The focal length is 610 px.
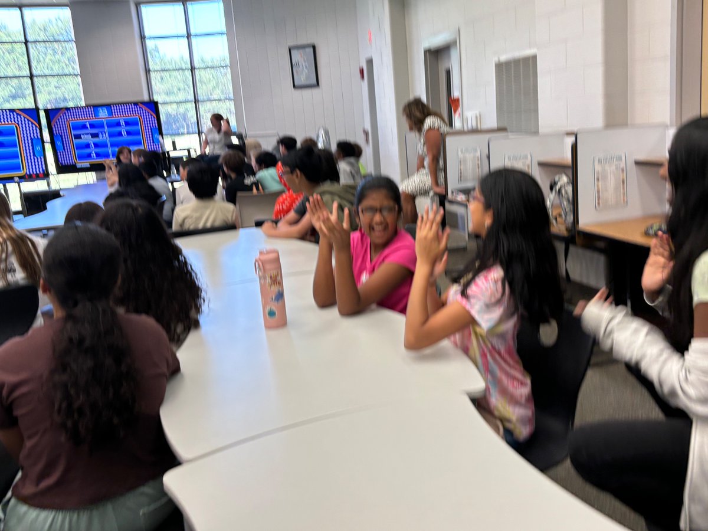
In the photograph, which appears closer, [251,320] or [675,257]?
[675,257]

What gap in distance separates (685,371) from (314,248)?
200cm

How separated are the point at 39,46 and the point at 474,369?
36.1ft

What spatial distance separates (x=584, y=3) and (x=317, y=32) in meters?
6.43

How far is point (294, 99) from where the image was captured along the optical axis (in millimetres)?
9750

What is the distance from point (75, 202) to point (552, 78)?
4.04 meters

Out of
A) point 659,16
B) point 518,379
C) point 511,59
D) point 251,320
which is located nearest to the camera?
point 518,379

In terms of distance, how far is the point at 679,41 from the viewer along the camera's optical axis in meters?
3.26

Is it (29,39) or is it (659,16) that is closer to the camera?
(659,16)

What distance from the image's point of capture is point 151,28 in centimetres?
1042

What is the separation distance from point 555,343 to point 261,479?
0.88 m

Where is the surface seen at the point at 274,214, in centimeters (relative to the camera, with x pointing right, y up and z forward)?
(-52, 33, 396)

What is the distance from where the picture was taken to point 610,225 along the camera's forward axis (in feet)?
10.4

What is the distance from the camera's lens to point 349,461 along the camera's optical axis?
1.06 meters

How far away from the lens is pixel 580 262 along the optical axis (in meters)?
4.25

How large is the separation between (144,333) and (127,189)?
2.88 metres

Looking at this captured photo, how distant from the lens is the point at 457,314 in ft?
4.85

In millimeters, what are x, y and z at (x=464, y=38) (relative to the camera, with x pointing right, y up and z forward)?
(1090, 2248, 6039)

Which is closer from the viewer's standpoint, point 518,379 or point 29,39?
point 518,379

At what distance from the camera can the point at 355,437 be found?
1.15 m

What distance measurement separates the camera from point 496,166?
3.87 meters

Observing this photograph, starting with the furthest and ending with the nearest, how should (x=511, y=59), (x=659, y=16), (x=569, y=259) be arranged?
(x=511, y=59), (x=569, y=259), (x=659, y=16)

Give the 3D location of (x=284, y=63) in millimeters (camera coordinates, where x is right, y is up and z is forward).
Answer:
(-1104, 3217, 9703)
